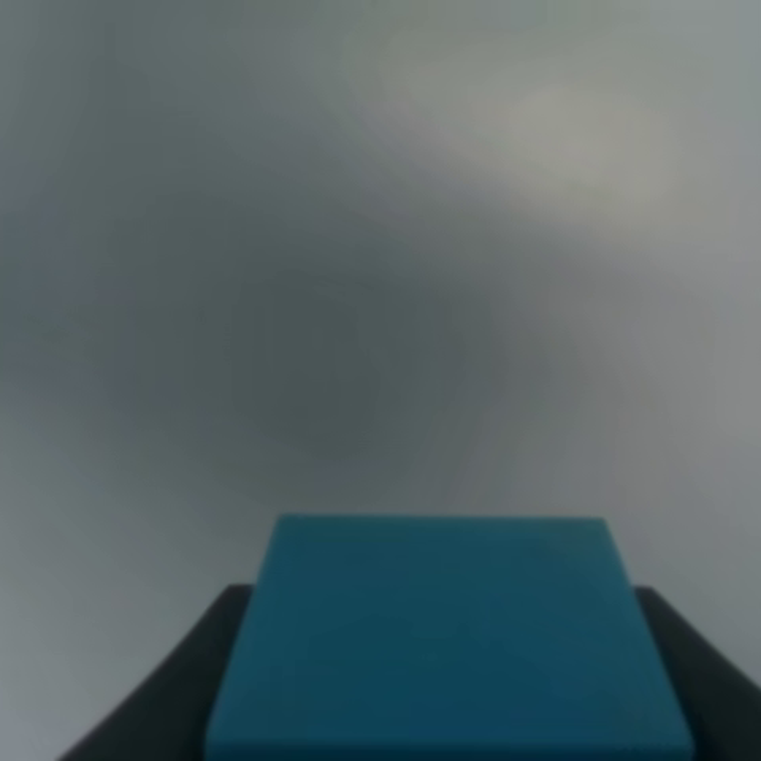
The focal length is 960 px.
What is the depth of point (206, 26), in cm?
17.0
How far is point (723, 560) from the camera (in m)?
0.21
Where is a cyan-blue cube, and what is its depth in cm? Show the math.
Pixel: (400, 638)
Opposite edges: (238, 638), (650, 638)
Span in the image = 650 - 238 = 412 px
Physical span ≈ 4.2 cm
Distance = focal length · physical span / span in the image = 960 · 4.2 / 412 = 9.8 cm
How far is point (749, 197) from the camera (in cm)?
18.3
